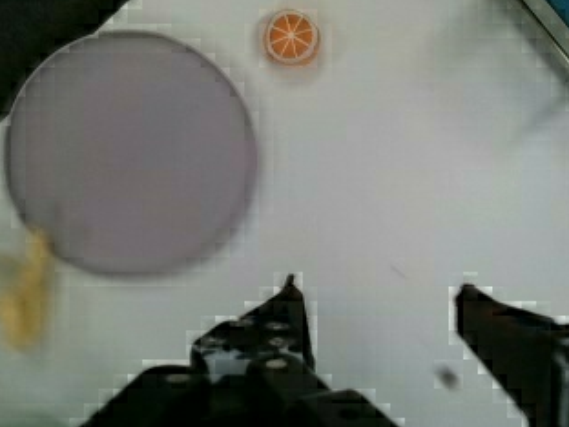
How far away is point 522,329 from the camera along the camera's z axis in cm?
14.3

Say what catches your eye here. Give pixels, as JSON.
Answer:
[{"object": "lilac plate", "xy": [130, 150]}]

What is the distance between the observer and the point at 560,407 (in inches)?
4.89

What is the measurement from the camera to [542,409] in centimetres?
13.2

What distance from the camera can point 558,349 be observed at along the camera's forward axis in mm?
125

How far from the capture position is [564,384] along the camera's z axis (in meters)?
0.123

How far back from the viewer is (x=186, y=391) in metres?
0.100

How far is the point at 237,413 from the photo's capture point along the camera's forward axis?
0.104 meters
